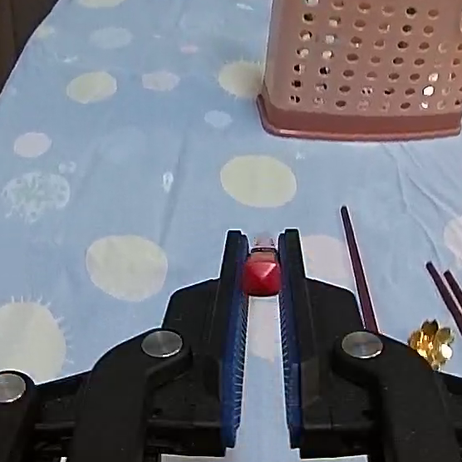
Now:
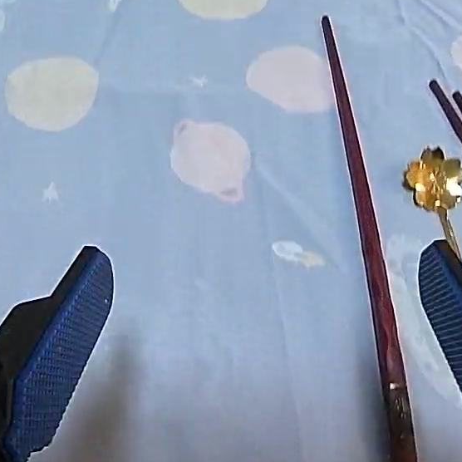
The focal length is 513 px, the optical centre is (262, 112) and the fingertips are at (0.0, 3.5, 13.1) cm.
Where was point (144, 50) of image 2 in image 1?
[200, 234]
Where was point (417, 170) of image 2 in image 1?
[418, 339]
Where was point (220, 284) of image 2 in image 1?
[275, 424]
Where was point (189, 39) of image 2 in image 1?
[236, 224]
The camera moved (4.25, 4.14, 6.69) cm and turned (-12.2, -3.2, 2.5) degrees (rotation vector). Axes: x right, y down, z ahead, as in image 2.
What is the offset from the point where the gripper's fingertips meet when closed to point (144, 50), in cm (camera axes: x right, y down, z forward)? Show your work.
In image 1: (200, 234)
Lens distortion: small
Without the rotation = (200, 234) rotated by (12.2, 3.2, -2.5) degrees = (233, 124)
Disparity in x = 233 - 144 = 89 px
Pixels from centre = 233 - 262 = -29 px
Depth = (focal length * move right - pixels from centre * move ahead) / disparity = (513 * 4.25 - (-29) * 6.69) / 89 = (2180.25 - (-194.01)) / 89 = 2374.26 / 89 = 26.7 cm
Right of the camera = (x - centre x) * depth / focal length = (144 - 262) * 26.7 / 513 = -6.1 cm
Down from the camera = (y - centre y) * depth / focal length = (50 - 112) * 26.7 / 513 = -3.2 cm
From the fingertips = (right, down, depth) - fingertips = (-6.1, -3.2, 26.7) - (0.0, 3.5, 13.1) = (-6.1, -6.7, 13.6) cm
If I closed now, would that point be between the fingertips? no
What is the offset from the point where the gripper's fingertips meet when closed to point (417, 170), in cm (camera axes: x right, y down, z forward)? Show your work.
In image 1: (418, 339)
Lens distortion: too large to triangulate
Depth: about 20.8 cm
Right of the camera: about 6.5 cm
Down from the camera: about 2.5 cm
From the fingertips = (right, down, depth) - fingertips = (6.5, 2.5, 20.8) - (0.0, 3.5, 13.1) = (6.5, -1.0, 7.7) cm
If I closed now, would that point be between the fingertips? no
